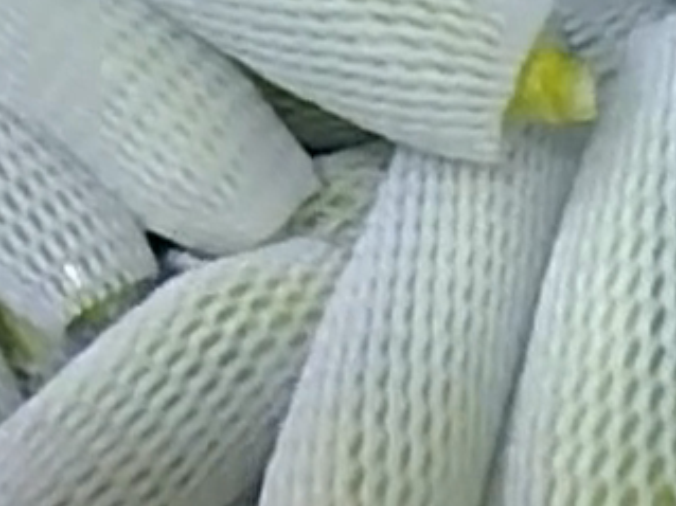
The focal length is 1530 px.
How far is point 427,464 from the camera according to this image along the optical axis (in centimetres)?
47.0

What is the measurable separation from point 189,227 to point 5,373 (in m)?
0.087

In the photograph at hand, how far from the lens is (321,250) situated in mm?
563

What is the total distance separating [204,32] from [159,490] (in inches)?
6.39

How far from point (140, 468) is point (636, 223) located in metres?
0.177

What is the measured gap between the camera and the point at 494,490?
48.9 centimetres

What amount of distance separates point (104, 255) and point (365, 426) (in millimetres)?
141

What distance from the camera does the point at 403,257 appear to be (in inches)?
20.10

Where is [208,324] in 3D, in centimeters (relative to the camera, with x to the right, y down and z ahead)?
(-4.3, 2.4, 51.8)

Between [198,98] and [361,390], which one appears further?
[198,98]

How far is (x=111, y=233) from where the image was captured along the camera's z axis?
1.868ft

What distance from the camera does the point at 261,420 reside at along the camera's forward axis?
525 millimetres

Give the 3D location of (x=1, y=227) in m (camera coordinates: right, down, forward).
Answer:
(-0.124, -0.009, 0.568)

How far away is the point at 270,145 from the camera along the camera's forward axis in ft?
1.894

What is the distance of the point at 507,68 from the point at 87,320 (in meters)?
0.183

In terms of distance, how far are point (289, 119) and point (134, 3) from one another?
76 millimetres

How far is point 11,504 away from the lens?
0.487m

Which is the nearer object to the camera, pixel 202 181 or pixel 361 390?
pixel 361 390

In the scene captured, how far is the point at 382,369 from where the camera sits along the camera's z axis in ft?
1.594

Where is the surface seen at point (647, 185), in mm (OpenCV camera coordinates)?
(98, -22, 485)
